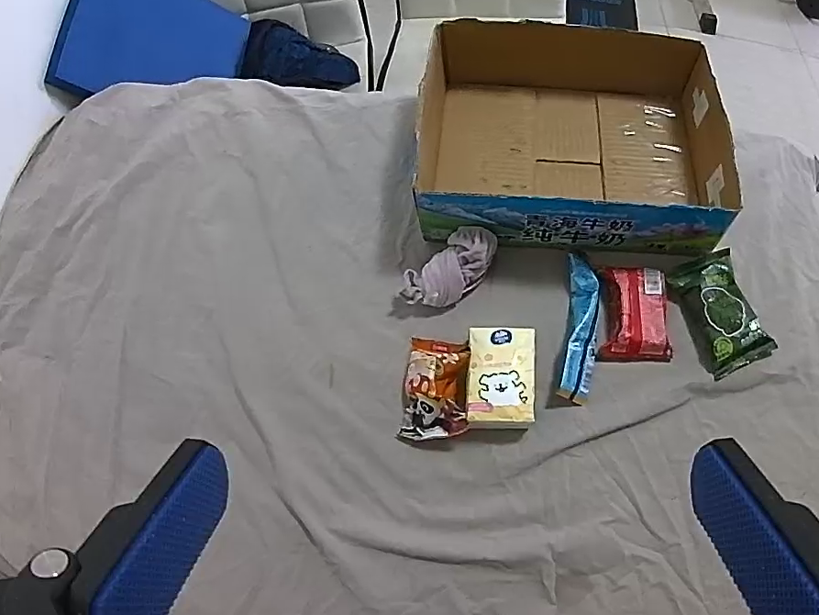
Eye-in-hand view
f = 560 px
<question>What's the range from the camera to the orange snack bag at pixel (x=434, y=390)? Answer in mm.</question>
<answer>504mm</answer>
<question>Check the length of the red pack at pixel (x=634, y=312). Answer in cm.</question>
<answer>9.7cm</answer>
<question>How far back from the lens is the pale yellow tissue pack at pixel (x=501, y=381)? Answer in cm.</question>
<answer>49.6cm</answer>
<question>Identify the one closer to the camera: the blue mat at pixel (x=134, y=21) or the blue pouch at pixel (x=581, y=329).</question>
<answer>the blue pouch</answer>
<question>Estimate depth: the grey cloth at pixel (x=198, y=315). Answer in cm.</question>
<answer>57.5cm</answer>
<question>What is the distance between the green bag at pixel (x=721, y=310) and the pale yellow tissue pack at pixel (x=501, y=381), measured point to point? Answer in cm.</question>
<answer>23.8cm</answer>
